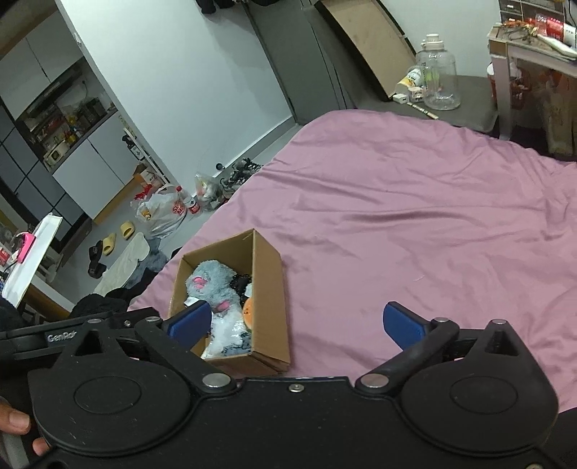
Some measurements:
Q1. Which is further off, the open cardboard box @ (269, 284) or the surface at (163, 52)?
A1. The surface at (163, 52).

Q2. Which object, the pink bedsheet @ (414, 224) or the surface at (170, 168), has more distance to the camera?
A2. The surface at (170, 168).

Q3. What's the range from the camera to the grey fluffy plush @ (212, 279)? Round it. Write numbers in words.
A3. Sixteen inches.

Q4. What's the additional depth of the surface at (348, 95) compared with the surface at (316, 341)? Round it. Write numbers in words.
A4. Sixteen inches.

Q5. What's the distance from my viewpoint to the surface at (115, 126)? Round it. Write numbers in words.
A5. Seventy-three inches.

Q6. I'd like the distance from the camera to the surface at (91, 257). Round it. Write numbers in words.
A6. Sixty-four inches.

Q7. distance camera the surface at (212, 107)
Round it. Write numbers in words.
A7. Fifty-three inches.

